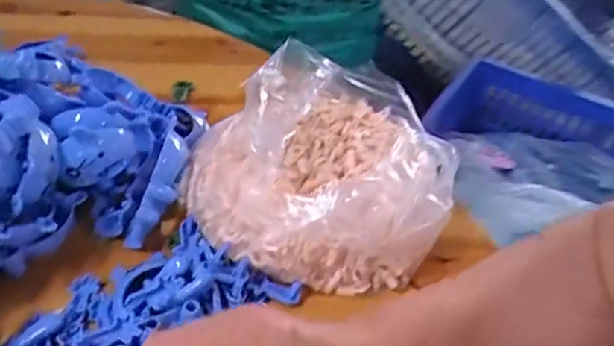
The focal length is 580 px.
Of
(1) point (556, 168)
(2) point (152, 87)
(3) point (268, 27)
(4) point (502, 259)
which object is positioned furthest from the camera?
(1) point (556, 168)

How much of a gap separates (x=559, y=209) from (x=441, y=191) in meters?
0.759

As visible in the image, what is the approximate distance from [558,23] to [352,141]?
976 millimetres

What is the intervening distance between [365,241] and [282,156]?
12.3 centimetres

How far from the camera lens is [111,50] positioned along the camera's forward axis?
64.6 centimetres

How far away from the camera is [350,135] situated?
1.654 ft

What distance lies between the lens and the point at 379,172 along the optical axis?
0.411 meters

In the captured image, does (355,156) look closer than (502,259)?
No

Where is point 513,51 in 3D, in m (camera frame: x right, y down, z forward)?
(0.499, -0.292, 1.404)

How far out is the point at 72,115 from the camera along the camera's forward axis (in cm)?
43.7

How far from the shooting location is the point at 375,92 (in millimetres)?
514

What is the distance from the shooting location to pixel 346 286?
0.404 metres

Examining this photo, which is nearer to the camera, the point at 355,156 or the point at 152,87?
the point at 355,156

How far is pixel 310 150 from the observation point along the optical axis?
0.501m

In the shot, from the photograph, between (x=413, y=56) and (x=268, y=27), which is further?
(x=413, y=56)

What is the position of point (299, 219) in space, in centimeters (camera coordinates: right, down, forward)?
(-0.5, 3.0, 37.5)

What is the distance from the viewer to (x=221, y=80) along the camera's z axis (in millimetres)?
628

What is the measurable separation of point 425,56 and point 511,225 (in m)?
0.540

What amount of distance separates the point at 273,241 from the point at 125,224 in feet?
0.377

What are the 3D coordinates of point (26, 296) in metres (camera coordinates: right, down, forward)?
(-0.192, 0.084, 0.399)

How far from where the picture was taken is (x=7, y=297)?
1.296 ft

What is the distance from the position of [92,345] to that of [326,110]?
0.927 feet

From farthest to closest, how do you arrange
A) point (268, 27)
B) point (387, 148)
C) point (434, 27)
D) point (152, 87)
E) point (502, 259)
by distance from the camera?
point (434, 27) → point (268, 27) → point (152, 87) → point (387, 148) → point (502, 259)
